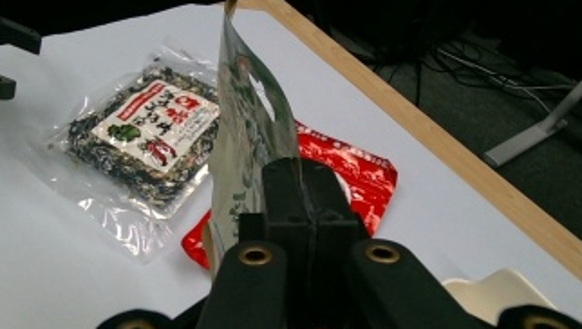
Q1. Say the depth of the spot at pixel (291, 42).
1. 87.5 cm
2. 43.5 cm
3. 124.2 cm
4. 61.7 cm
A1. 4

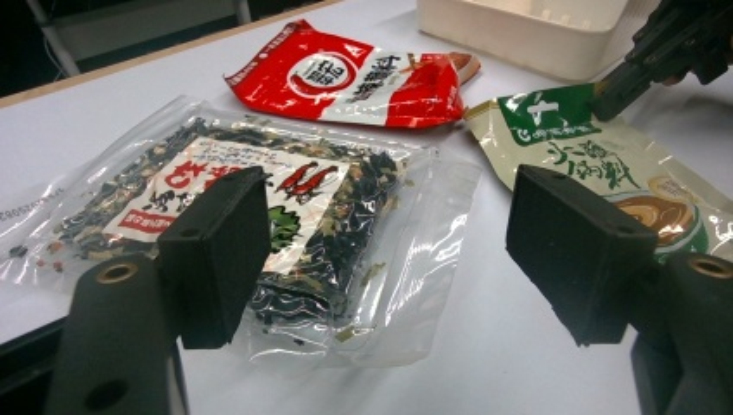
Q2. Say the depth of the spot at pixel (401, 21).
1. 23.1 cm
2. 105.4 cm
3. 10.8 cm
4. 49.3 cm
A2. 4

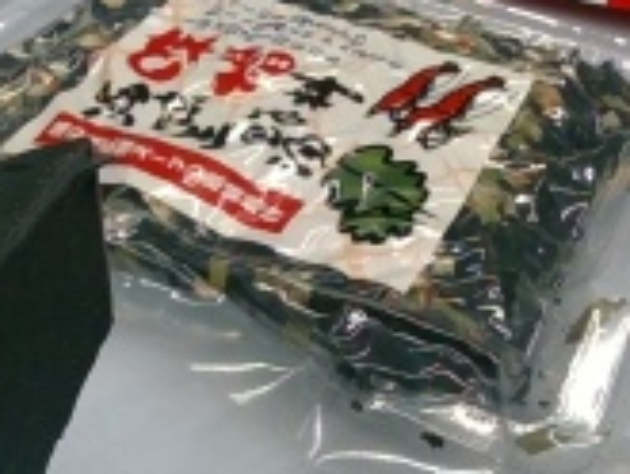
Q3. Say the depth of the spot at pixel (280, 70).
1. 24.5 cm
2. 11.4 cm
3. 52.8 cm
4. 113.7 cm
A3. 1

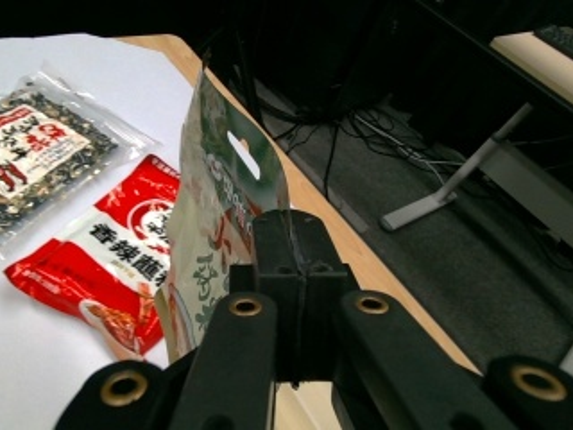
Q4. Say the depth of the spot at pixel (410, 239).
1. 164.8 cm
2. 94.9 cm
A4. 1

